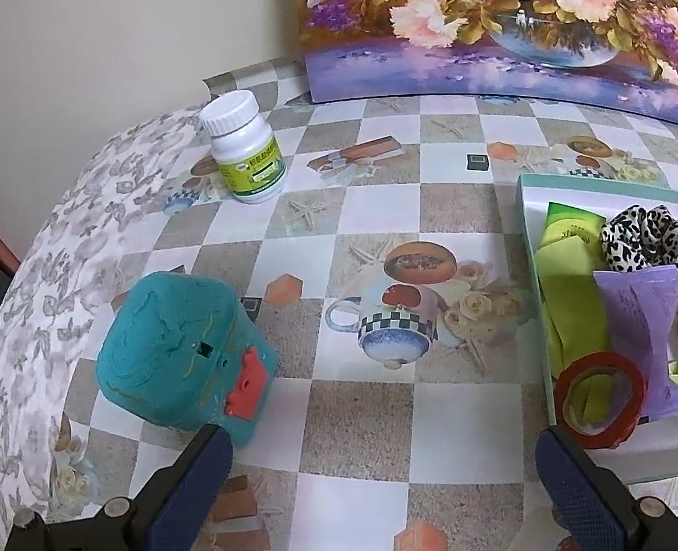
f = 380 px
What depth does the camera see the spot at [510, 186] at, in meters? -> 0.298 m.
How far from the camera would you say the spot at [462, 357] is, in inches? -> 8.7 in.
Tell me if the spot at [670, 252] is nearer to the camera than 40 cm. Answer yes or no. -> Yes.
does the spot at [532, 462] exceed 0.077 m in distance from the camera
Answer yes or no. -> Yes.
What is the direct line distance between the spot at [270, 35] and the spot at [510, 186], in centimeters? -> 43.4 cm.
